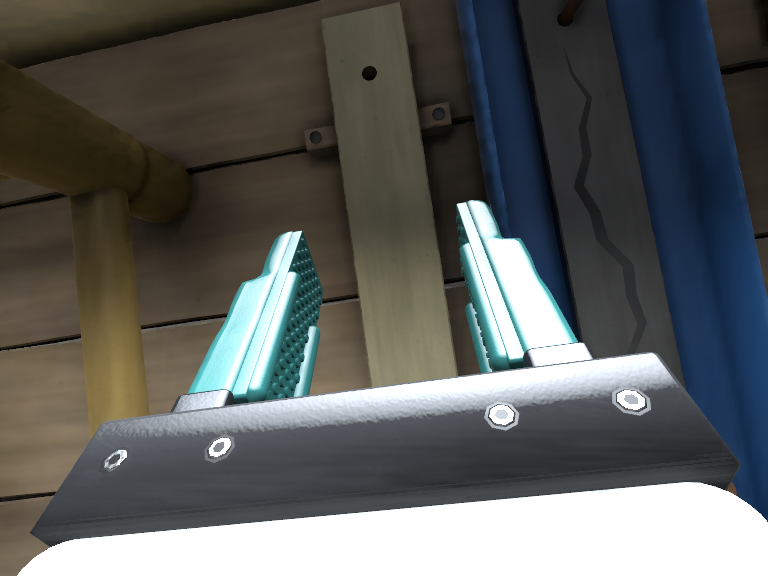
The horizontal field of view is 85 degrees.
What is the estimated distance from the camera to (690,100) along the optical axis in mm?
204

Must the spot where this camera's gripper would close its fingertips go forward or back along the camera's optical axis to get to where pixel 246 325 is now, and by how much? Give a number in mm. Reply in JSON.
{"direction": "back", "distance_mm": 47}

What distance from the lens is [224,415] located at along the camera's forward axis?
70 millimetres

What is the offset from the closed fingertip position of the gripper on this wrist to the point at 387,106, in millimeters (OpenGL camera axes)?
(1, 81, -64)

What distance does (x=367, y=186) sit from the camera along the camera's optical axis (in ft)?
0.71

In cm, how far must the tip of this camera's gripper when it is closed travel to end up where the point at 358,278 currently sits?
6.3

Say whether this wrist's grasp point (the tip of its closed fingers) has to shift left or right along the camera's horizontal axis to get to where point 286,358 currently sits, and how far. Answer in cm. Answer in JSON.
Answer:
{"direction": "left", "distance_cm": 2.7}

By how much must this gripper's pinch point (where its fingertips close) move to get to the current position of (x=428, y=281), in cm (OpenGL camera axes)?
(2.2, -1.1, -5.6)

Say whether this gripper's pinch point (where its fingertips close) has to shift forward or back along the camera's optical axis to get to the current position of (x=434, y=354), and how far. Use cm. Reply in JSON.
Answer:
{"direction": "forward", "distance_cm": 5.4}

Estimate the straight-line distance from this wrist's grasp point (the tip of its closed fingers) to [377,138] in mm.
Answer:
90

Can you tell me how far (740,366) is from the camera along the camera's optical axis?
0.647 feet

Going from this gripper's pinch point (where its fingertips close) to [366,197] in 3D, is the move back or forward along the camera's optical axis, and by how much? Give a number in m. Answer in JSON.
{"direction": "forward", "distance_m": 0.062}

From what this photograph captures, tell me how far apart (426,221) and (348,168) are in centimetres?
5.0

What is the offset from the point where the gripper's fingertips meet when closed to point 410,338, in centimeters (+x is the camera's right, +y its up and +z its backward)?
(1.3, -3.9, -5.6)

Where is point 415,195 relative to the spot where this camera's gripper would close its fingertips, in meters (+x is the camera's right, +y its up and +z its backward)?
(0.016, 0.033, -0.059)

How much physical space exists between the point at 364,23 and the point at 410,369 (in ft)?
0.60

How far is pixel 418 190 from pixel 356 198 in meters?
0.03

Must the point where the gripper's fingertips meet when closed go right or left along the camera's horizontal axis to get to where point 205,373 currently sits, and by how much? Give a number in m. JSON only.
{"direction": "left", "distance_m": 0.041}

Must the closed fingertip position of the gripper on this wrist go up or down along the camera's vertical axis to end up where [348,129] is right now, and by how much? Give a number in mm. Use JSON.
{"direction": "up", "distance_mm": 69}

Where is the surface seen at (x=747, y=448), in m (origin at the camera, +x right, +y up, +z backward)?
(0.175, -0.077, -0.201)
